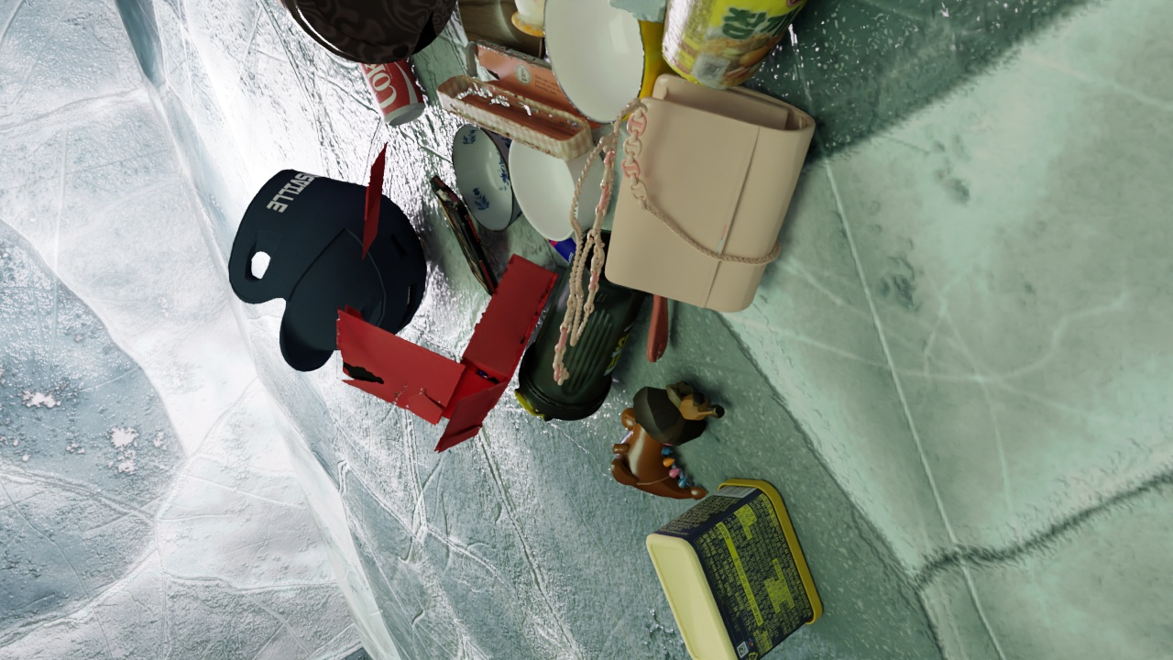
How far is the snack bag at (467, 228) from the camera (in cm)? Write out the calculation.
Edge pixels: (435, 175), (494, 293)
Real size ≈ 15.1 cm
Size in the image = √((494 - 435)² + (293 - 175)²) = 132 px
Focal length ≈ 840 px
Depth = focal length × real size / size in the image = 840 × 15.1 / 132 = 96.1 cm
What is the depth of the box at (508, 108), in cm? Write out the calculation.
Edge pixels: (444, 81), (594, 145)
Real size ≈ 14.1 cm
Size in the image = √((594 - 444)² + (145 - 81)²) = 163 px
Depth = focal length × real size / size in the image = 840 × 14.1 / 163 = 72.7 cm
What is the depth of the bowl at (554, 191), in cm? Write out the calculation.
Edge pixels: (512, 142), (587, 226)
Real size ≈ 10.3 cm
Size in the image = √((587 - 512)² + (226 - 142)²) = 113 px
Depth = focal length × real size / size in the image = 840 × 10.3 / 113 = 76.6 cm
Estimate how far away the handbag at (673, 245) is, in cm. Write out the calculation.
Edge pixels: (644, 98), (562, 384)
Real size ≈ 19.9 cm
Size in the image = √((644 - 562)² + (384 - 98)²) = 298 px
Depth = focal length × real size / size in the image = 840 × 19.9 / 298 = 56.1 cm
